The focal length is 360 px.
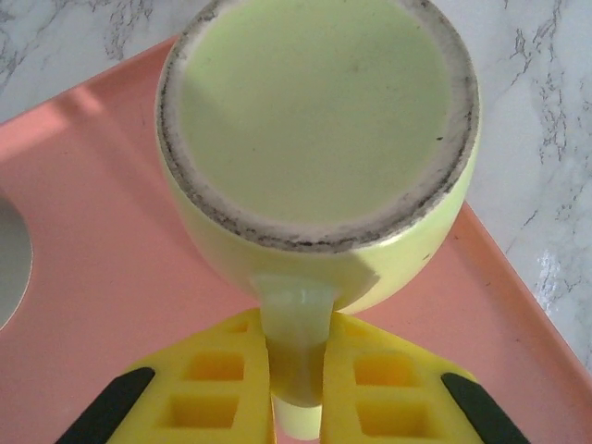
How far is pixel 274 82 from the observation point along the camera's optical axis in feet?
0.220

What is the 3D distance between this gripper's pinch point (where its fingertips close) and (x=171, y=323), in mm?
84

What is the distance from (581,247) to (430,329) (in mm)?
76

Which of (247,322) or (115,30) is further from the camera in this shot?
(115,30)

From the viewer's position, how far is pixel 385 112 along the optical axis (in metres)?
0.064

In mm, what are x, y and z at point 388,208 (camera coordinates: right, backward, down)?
(15, -59, -2)

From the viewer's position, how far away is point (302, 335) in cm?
7.2

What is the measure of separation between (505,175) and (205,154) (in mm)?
153

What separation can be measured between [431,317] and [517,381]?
4.0 cm

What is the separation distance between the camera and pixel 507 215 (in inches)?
6.36

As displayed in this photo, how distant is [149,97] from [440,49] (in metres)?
0.160

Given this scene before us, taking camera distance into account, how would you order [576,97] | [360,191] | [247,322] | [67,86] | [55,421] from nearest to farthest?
[360,191] → [247,322] → [55,421] → [576,97] → [67,86]

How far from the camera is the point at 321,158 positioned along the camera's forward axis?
6.3 centimetres

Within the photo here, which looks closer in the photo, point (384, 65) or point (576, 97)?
point (384, 65)

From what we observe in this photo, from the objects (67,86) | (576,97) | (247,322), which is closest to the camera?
(247,322)

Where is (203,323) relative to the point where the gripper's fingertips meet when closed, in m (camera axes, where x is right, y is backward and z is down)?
(-0.040, -0.061, 0.015)

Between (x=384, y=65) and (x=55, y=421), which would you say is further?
(x=55, y=421)

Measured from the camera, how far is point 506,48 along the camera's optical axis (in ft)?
0.593

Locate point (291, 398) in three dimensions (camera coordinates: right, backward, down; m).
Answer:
(-0.001, -0.083, 0.041)

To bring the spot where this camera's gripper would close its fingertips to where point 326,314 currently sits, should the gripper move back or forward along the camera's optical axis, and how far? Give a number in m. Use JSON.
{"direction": "back", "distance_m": 0.025}

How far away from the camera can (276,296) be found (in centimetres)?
6.8

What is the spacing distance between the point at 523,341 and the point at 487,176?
0.239ft

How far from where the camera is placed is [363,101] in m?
0.065

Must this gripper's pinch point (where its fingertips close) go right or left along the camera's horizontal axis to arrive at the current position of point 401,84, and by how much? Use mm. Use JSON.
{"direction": "right", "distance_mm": 18}

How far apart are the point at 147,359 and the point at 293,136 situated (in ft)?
0.161

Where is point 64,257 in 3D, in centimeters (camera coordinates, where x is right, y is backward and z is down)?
(-10.8, -16.8, 1.7)

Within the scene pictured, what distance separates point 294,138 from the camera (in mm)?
64
